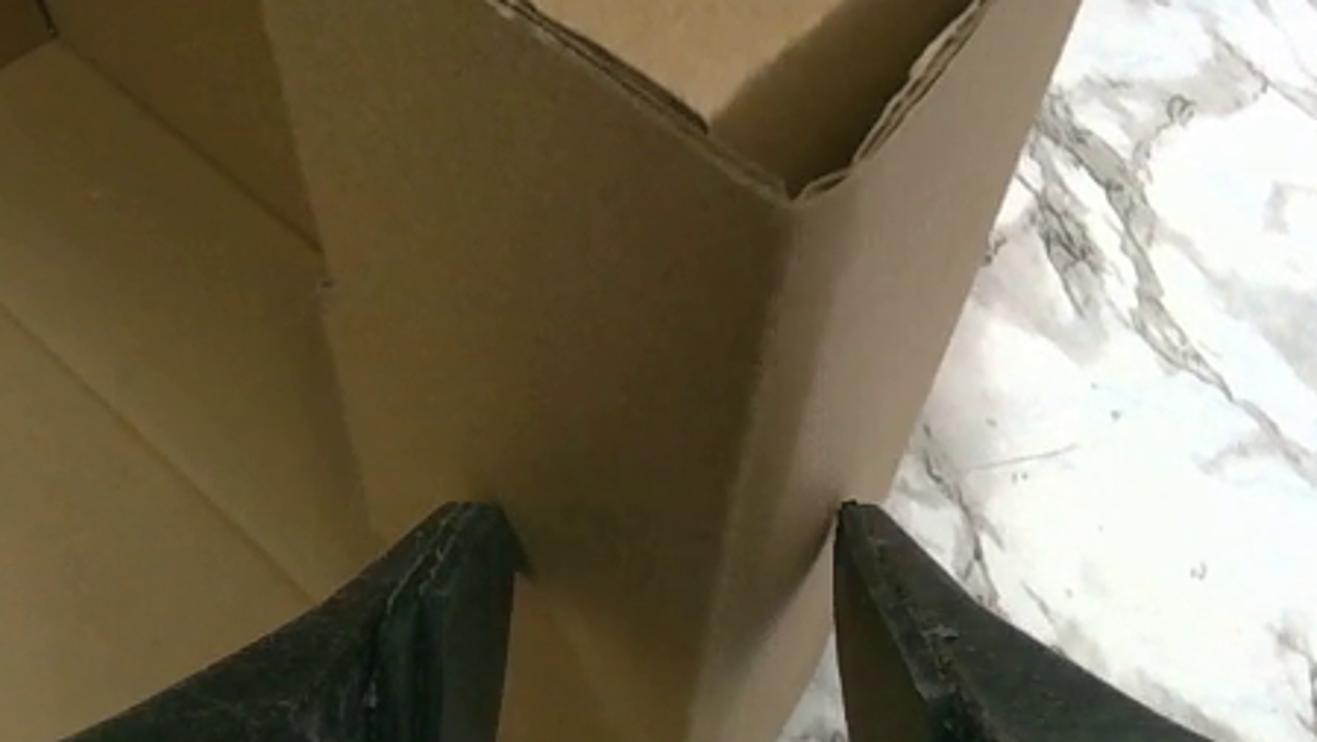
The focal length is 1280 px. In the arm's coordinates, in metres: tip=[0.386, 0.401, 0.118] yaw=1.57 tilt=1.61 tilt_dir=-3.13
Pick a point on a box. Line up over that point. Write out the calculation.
Box: at (450, 112)
Going straight down, the gripper lands at: (667, 529)
Offset right in the picture ≈ -0.024 m
Offset up in the picture ≈ -0.006 m, after correcting for the viewing angle (in raw pixels, the point is above the landing spot)
Picture right, in the arm's axes = (cos(yaw), sin(yaw)) = (cos(1.57), sin(1.57)) = (0.001, 1.000)
Picture up, in the arm's axes = (-sin(yaw), cos(yaw)) = (-1.000, 0.001)
Move = offset right × picture right + offset up × picture up = -0.024 × (0.001, 1.000) + (-0.006) × (-1.000, 0.001) = (0.006, -0.024) m
Target = tip + move = (0.386, 0.401) + (0.006, -0.024) = (0.392, 0.377) m
Length of the move = √(0.006² + (-0.024)²) = 0.025 m
Lined up already (within 0.02 m)? 0.025 ≥ 0.02, so no
